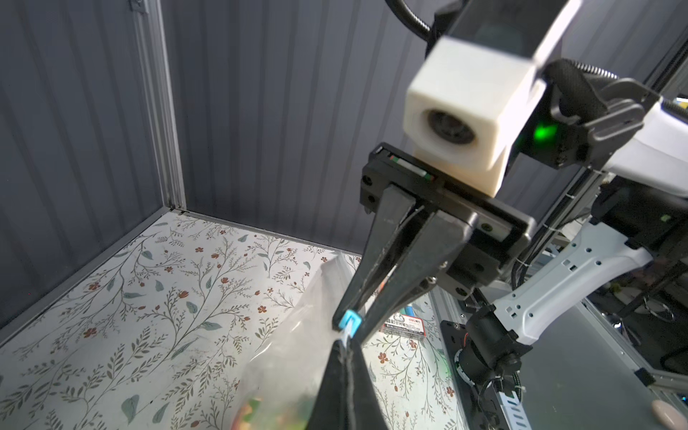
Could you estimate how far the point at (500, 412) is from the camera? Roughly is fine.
Approximately 0.43 m

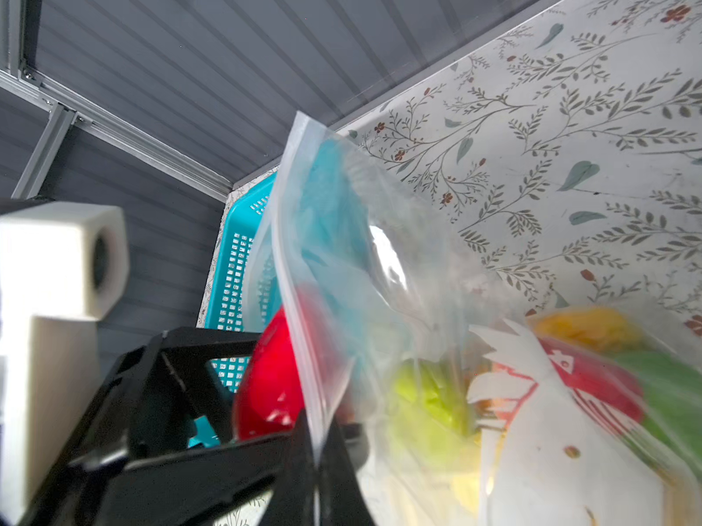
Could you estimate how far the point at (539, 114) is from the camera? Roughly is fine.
Approximately 0.32 m

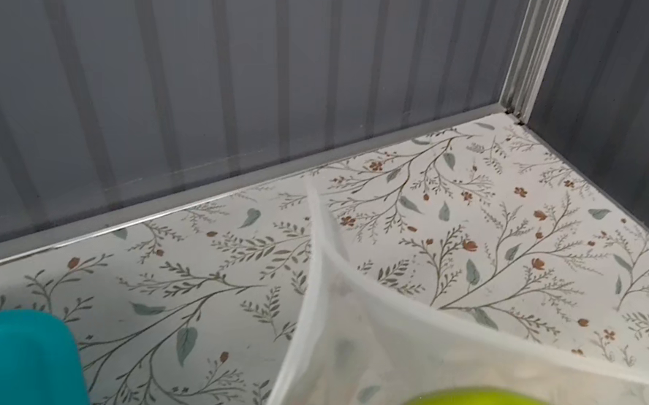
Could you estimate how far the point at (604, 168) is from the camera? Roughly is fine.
Approximately 0.62 m

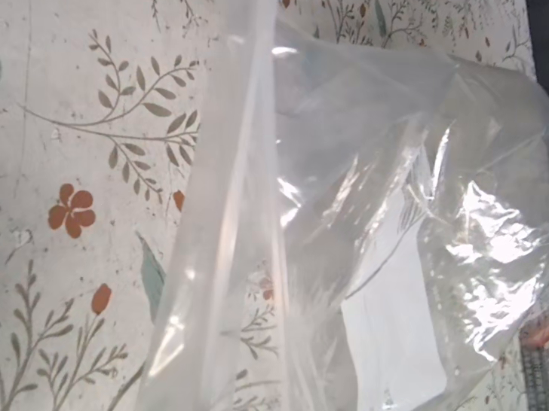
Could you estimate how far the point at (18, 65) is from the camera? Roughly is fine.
Approximately 0.14 m

